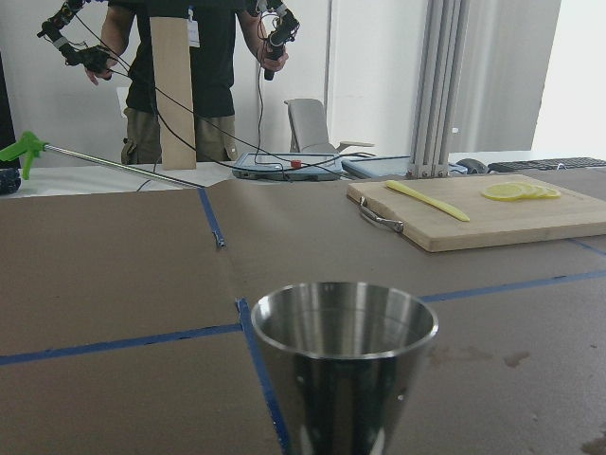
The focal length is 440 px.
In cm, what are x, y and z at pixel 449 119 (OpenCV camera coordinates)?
(24.6, -18.6, 74.3)

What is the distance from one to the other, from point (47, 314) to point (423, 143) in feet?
1.999

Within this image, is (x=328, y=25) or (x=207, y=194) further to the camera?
(x=328, y=25)

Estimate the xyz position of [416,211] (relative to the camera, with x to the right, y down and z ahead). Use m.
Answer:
(0.141, -0.023, 0.550)

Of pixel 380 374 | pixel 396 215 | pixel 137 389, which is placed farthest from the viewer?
pixel 396 215

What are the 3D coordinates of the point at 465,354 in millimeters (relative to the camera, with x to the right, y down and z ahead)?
(113, 87, 308)

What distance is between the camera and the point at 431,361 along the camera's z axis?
29.9cm

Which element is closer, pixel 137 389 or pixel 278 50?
pixel 137 389

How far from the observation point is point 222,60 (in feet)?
5.298

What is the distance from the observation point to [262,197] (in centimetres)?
65.3

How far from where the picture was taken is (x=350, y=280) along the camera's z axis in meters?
0.410

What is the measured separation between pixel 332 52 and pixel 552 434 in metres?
2.592

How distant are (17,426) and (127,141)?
156.0cm

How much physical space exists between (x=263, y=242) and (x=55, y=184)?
832 mm

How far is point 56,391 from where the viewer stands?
264 mm

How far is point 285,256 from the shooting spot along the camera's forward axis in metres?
0.457

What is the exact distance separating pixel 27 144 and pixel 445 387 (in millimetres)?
1145

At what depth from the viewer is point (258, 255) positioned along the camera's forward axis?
1.503 feet

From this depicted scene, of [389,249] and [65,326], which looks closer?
[65,326]

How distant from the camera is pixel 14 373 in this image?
0.278m

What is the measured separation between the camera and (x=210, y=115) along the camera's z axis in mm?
1617

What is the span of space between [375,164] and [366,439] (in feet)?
3.711

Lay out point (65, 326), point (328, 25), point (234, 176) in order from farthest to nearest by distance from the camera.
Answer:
point (328, 25) → point (234, 176) → point (65, 326)
